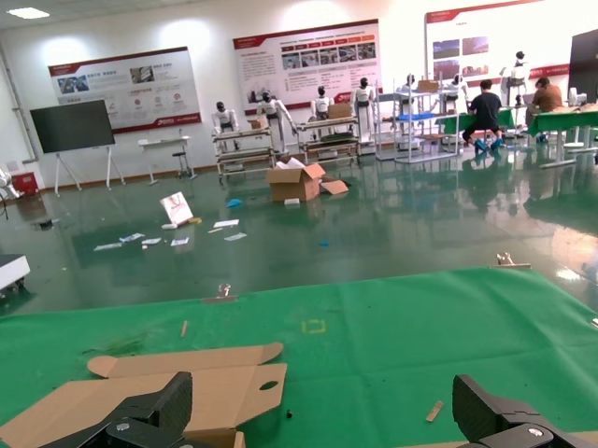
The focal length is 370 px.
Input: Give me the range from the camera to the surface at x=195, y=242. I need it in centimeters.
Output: 353.6 centimeters
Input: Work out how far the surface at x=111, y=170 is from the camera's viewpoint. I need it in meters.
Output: 6.723 meters
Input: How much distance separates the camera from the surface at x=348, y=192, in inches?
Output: 185.6 inches
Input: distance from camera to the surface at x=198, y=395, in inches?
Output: 18.2 inches
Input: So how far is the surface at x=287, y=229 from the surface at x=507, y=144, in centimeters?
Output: 491.0 centimeters
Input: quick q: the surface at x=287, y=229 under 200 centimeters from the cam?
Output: No
